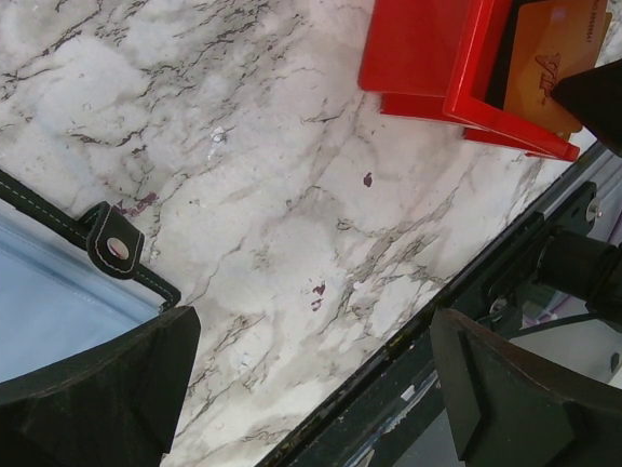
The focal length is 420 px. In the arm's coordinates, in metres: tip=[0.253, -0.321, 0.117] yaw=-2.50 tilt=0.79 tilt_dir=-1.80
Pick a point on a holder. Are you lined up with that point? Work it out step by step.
Holder: at (49, 303)
Spot straight below the gripper: (203, 241)
Gap right in the picture ≈ -0.074 m
Gap up in the picture ≈ -0.011 m
Picture right, in the arm's axes = (cos(yaw), sin(yaw)) = (cos(-2.50), sin(-2.50)) = (-0.801, -0.598)
Picture up, in the arm's axes = (-sin(yaw), cos(yaw)) = (0.598, -0.801)
Move = gap right × picture right + gap up × picture up = -0.074 × (-0.801, -0.598) + (-0.011) × (0.598, -0.801) = (0.053, 0.053) m
Goal = tip + move = (0.253, -0.321) + (0.053, 0.053) = (0.306, -0.268) m
Length of the move = √(0.053² + 0.053²) = 0.075 m
Lined up (within 0.02 m)? 0.075 ≥ 0.02, so no
